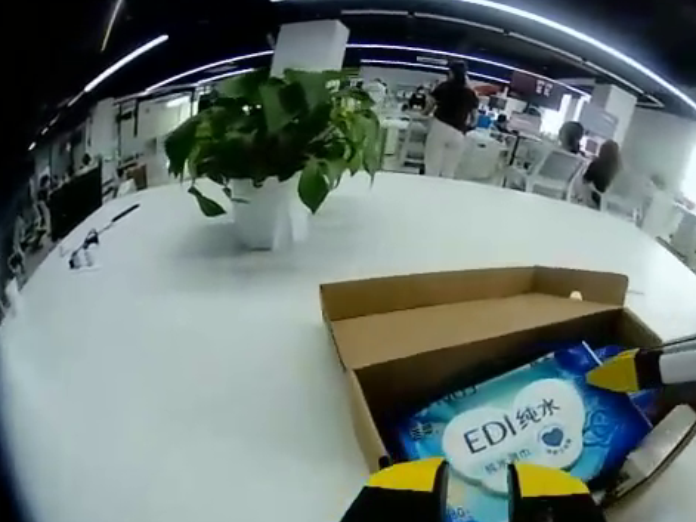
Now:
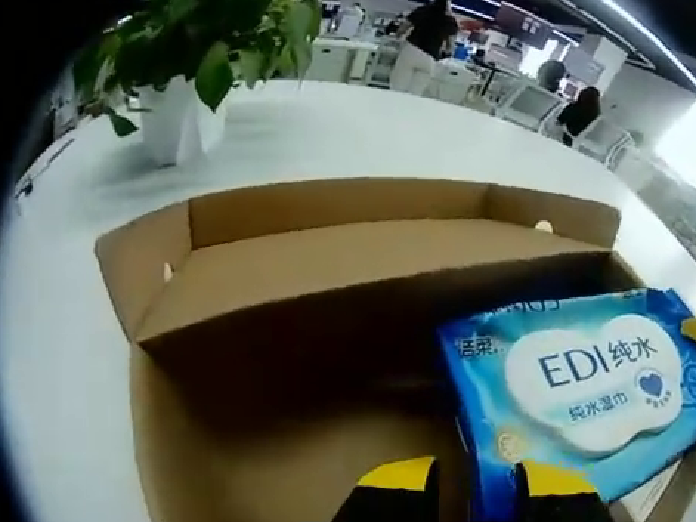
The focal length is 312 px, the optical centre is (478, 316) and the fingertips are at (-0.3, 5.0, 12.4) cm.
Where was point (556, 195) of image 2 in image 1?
[581, 271]
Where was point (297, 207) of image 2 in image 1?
[402, 293]
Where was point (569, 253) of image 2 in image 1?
[593, 313]
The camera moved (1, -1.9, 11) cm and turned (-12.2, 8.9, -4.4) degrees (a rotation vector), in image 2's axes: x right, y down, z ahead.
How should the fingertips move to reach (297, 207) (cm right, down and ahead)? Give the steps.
Match in image 1: (402, 293)
Lens distortion: too large to triangulate
Estimated depth ≈ 20.1 cm
Right of the camera ≈ -13.9 cm
Down from the camera ≈ -8.4 cm
Offset = (right, down, depth) − fingertips = (-13.9, -8.4, 20.1) − (-0.3, 5.0, 12.4) = (-13.6, -13.4, 7.7) cm
Between the fingers? no
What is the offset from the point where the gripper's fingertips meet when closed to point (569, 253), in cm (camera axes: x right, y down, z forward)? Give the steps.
Match in image 1: (593, 313)
Lens distortion: too large to triangulate
Estimated depth ≈ 19.6 cm
Right of the camera ≈ 6.0 cm
Down from the camera ≈ -4.1 cm
Offset = (right, down, depth) − fingertips = (6.0, -4.1, 19.6) − (-0.3, 5.0, 12.4) = (6.3, -9.1, 7.2) cm
Between the fingers? no
